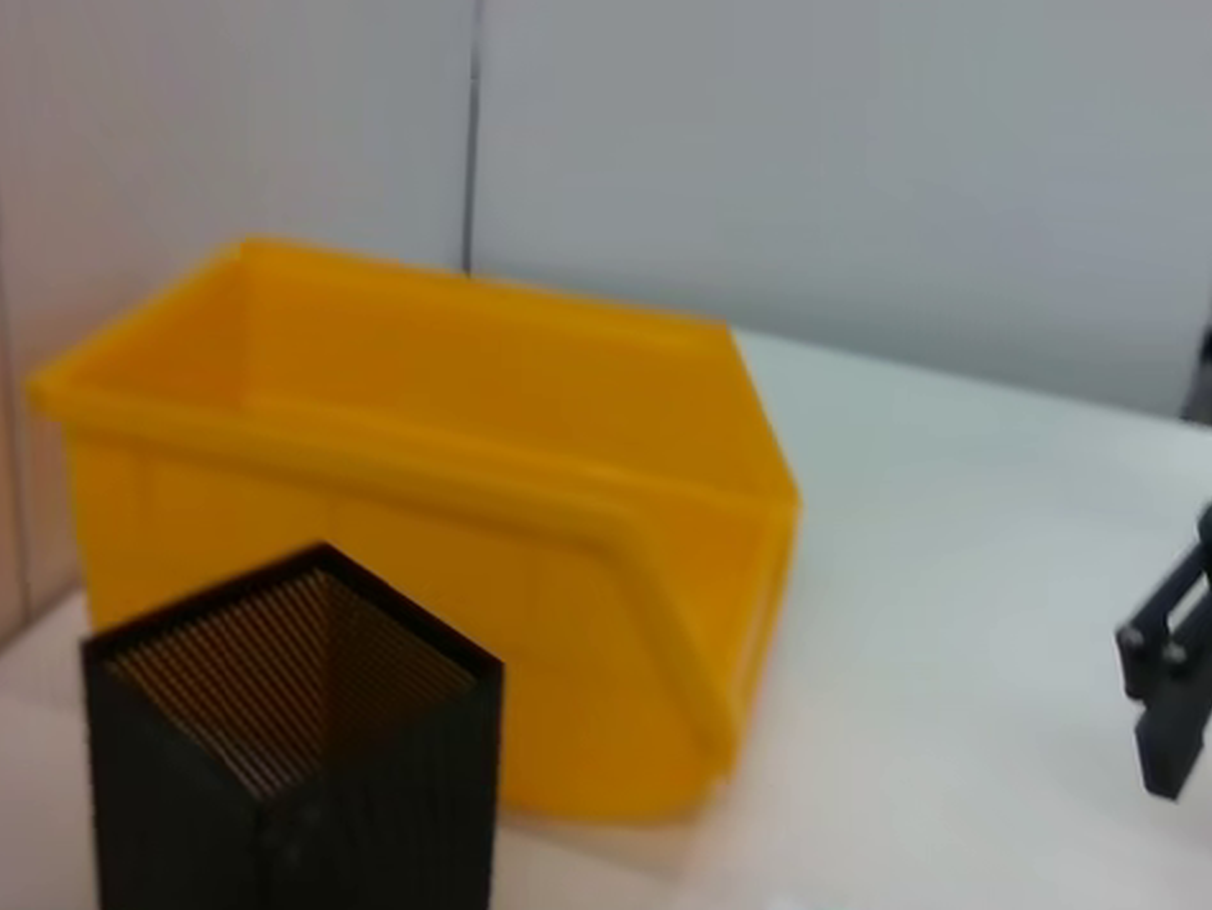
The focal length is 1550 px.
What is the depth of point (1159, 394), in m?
0.839
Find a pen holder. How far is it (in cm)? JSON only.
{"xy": [292, 724], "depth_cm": 41.6}
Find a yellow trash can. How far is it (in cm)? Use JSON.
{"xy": [556, 466], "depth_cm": 56.0}
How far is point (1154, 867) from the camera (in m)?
0.481
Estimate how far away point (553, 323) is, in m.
0.540
